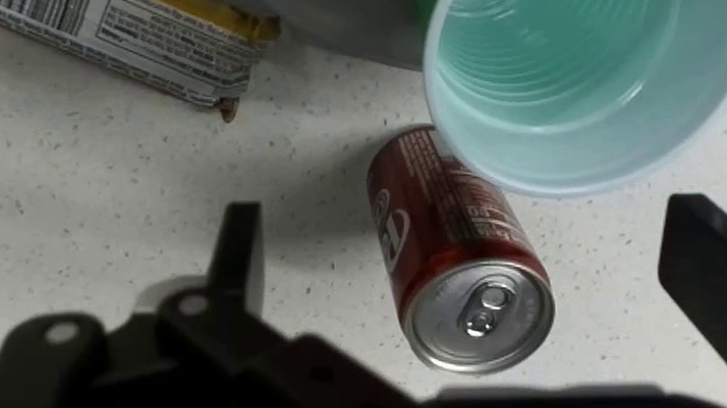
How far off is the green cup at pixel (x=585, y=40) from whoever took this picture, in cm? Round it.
26 cm.
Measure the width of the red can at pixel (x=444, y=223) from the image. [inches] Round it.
2 in.
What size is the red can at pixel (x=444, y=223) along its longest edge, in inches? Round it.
4 in.
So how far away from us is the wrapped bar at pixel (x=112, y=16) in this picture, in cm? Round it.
28 cm.
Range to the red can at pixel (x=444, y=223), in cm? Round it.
27 cm.
